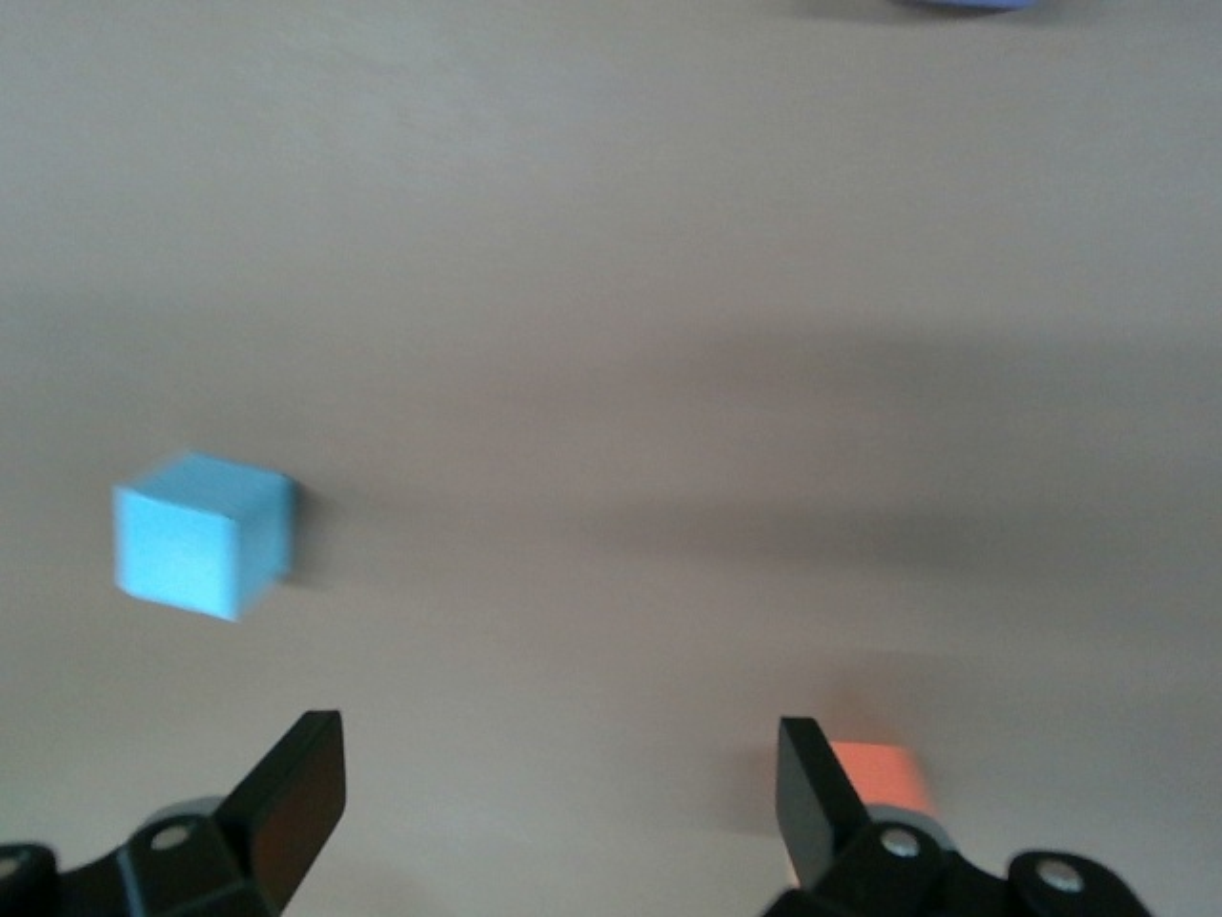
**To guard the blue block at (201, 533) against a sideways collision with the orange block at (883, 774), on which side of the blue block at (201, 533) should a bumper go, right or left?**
right

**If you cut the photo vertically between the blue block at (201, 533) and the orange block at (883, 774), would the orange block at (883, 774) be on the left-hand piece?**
no

